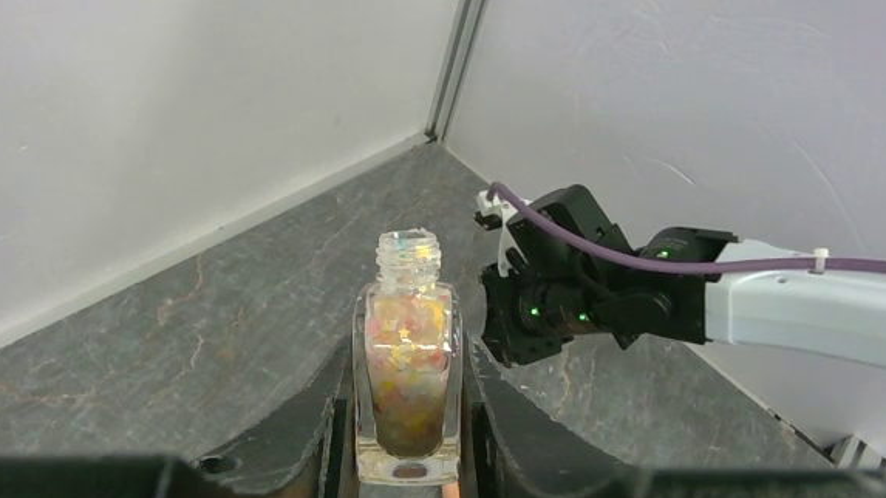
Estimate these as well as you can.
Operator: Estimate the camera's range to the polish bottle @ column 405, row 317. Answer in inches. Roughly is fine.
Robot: 4 inches
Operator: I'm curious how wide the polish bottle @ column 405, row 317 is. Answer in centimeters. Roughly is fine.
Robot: 2 centimeters
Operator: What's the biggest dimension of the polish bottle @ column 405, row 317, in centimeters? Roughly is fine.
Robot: 5 centimeters
